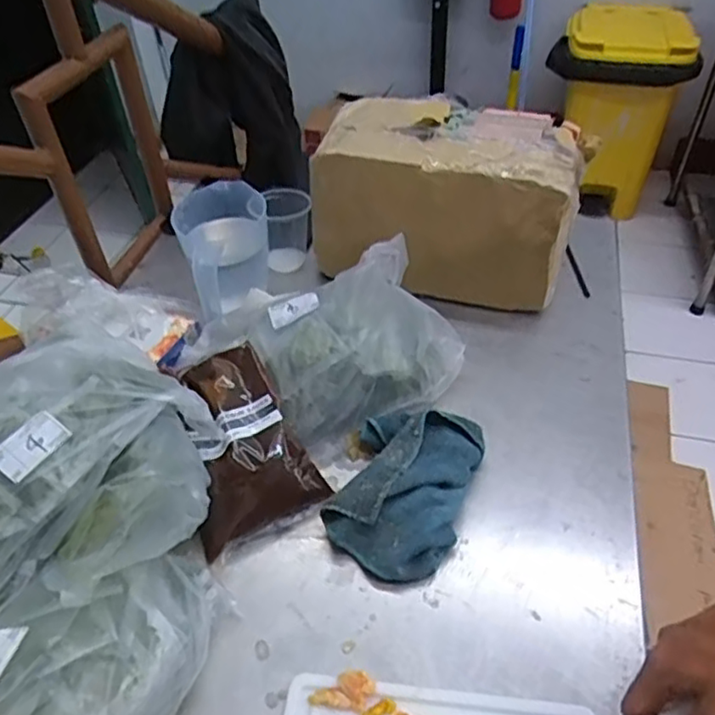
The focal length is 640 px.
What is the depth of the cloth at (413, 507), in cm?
65.2
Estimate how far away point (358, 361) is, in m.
0.71
